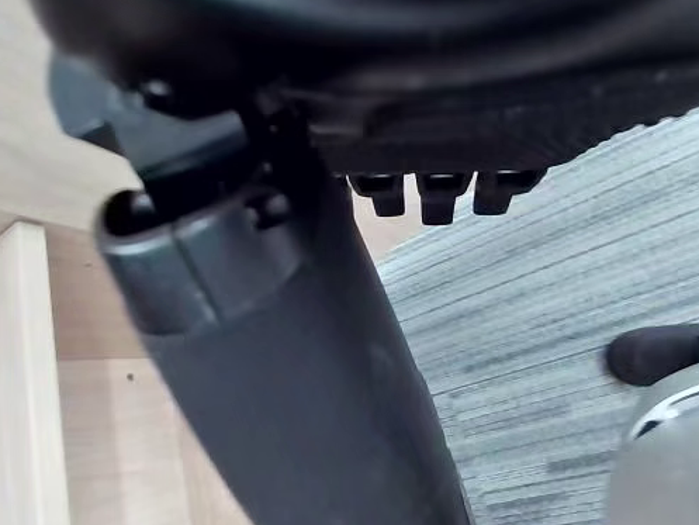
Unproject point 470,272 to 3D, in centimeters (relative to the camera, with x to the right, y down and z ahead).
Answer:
(17.9, 1.5, 62.0)

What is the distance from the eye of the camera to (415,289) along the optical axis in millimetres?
659

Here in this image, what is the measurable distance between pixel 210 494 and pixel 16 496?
1.633 ft

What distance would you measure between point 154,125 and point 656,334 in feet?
1.91

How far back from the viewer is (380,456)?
0.06 meters

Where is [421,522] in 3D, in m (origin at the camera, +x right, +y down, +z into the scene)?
(0.012, 0.042, 0.067)

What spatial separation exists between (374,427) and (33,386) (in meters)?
0.32

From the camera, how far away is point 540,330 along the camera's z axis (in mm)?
560

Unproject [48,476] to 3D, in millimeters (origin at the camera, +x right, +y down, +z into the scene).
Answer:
(-191, 136, 277)

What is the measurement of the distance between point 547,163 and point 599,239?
55.6cm

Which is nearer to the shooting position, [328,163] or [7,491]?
[328,163]

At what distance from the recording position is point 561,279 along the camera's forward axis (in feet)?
1.83

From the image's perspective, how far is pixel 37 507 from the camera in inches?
10.39

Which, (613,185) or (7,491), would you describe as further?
(613,185)

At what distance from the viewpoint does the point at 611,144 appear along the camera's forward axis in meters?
0.55

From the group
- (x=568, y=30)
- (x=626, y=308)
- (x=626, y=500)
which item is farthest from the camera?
(x=626, y=308)

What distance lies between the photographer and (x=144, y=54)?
4.5cm

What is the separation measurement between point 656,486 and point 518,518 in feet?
1.75

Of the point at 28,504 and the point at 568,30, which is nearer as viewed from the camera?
the point at 568,30

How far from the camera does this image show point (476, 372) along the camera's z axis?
23.36 inches

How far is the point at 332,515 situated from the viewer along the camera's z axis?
6.1 centimetres

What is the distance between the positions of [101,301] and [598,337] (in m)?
0.60

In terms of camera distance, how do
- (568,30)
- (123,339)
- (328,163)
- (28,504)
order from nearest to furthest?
(568,30) < (328,163) < (28,504) < (123,339)
